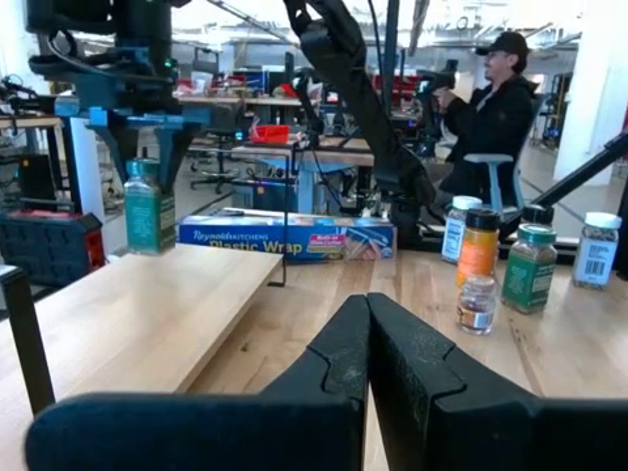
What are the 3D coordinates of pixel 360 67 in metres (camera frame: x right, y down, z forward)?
(0.063, -0.229, 0.578)

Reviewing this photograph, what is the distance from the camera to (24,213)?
7.846 ft

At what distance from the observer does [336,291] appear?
581 mm

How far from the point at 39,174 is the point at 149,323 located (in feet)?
11.091

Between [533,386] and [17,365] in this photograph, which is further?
[533,386]

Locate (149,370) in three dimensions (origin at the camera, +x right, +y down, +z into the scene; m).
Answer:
(-0.127, 0.105, 0.328)

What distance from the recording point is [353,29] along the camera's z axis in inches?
21.48

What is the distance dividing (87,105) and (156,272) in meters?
0.196

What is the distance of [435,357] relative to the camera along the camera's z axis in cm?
6.9

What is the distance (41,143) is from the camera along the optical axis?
10.706ft

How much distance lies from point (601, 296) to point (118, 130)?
0.656 meters

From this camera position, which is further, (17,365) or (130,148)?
(130,148)

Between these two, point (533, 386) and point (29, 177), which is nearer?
point (533, 386)

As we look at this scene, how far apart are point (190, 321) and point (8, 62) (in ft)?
13.847

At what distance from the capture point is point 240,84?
3865mm

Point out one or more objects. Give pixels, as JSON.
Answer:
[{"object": "blue box", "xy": [295, 236]}]

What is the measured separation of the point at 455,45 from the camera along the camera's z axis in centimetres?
398.9

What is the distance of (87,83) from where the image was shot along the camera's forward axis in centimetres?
39.1
